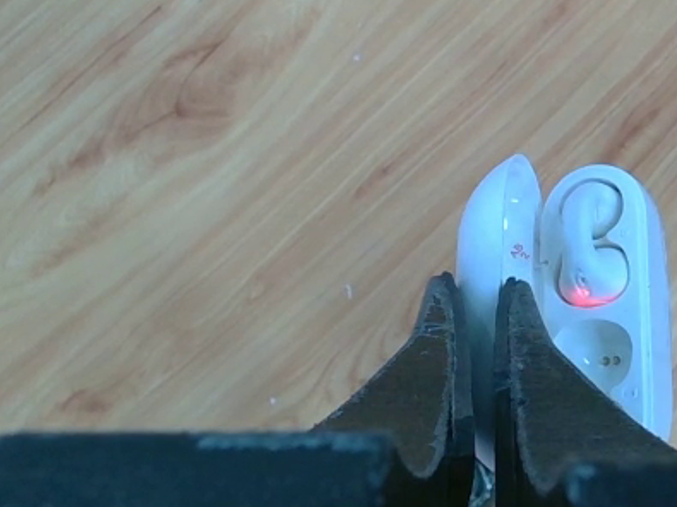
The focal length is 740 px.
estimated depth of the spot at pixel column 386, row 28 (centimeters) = 39.9
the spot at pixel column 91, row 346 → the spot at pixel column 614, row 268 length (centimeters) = 33.1
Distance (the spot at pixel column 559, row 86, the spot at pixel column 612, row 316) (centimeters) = 25.6
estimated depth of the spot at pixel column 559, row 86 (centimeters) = 36.5
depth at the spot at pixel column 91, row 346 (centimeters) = 41.5
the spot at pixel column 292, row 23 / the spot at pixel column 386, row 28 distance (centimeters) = 5.4
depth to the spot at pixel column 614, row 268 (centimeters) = 13.9
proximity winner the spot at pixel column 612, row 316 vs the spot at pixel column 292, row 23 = spot at pixel column 612, row 316
